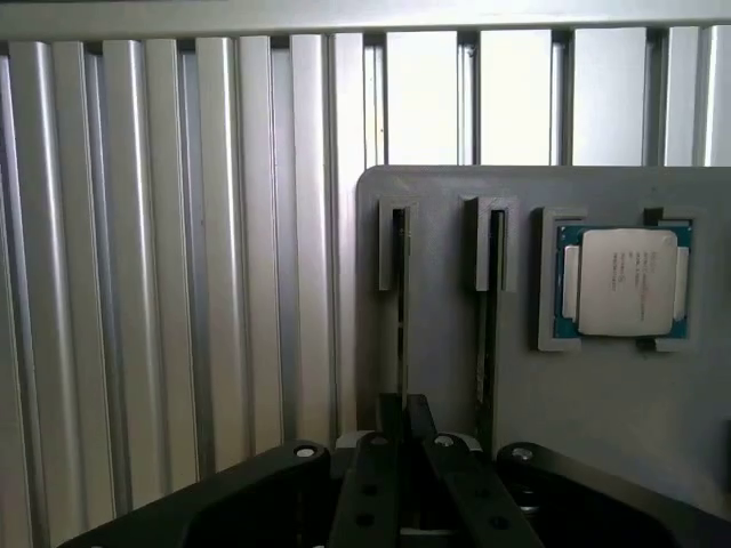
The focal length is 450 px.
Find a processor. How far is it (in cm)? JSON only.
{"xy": [623, 280], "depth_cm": 17.3}
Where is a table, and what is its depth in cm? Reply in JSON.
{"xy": [171, 284], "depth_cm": 19.8}
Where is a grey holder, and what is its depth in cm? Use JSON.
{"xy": [594, 388], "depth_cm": 19.1}
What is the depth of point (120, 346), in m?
0.202
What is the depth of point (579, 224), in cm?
17.6
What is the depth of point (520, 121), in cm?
19.1
